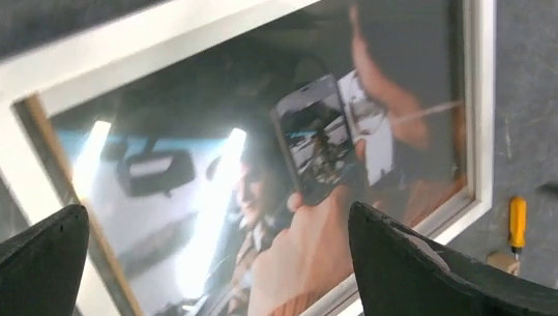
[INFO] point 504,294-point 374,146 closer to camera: point 504,294
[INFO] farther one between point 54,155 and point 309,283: point 309,283
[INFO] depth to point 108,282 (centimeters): 29.6
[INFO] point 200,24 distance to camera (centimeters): 27.2
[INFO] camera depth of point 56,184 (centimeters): 25.7
